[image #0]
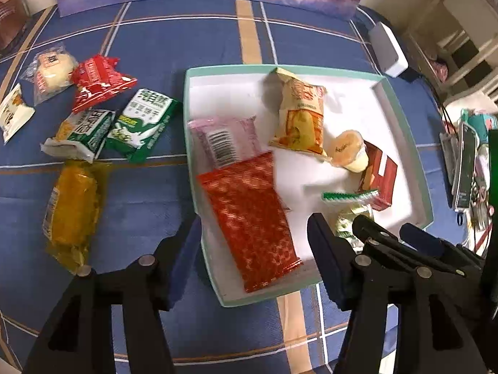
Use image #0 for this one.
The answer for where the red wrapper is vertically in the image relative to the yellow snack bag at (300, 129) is down.
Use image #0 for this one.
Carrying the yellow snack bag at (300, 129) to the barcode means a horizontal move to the left in the frame.
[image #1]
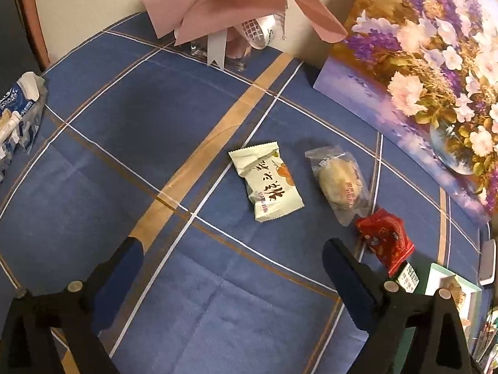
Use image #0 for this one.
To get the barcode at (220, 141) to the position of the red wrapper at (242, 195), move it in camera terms 20 mm to the right, 43 mm down and 20 mm back.
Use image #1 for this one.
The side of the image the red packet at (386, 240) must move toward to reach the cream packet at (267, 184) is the left.
